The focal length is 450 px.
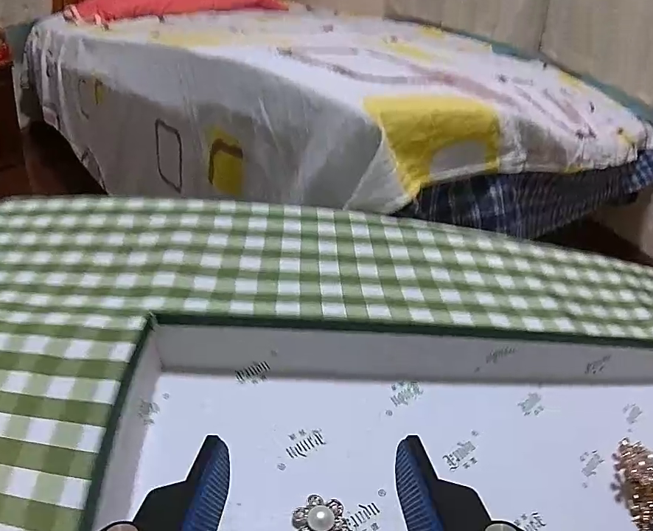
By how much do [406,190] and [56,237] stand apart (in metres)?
0.315

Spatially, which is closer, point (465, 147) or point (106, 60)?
point (465, 147)

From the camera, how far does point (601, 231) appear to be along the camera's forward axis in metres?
1.554

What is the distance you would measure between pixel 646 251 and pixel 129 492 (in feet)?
6.017

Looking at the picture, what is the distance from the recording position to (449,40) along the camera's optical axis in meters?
1.528

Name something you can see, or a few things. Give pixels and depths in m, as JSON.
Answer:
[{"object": "gold pearl cluster brooch", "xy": [638, 484], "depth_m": 0.173}, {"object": "shallow white box", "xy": [195, 368], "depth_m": 0.213}, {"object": "bed", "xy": [329, 104], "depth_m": 0.433}, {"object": "small pearl flower brooch", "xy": [319, 521], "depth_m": 0.158}]

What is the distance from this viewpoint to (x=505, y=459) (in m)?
0.190

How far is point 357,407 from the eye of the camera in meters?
0.208

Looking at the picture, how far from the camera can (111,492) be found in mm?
136

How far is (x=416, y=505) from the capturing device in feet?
0.304

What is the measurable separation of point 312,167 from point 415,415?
309 mm

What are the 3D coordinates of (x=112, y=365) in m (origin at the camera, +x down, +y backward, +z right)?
(0.049, -0.213, -0.111)

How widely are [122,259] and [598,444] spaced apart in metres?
0.340

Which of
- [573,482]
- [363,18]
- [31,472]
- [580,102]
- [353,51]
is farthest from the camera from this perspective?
[363,18]

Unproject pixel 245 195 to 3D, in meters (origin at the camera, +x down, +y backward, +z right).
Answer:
(-0.089, -0.565, -0.101)

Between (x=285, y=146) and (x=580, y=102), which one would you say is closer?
(x=285, y=146)

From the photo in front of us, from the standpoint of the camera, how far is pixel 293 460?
0.180 metres

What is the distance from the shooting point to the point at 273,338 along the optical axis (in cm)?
20.9
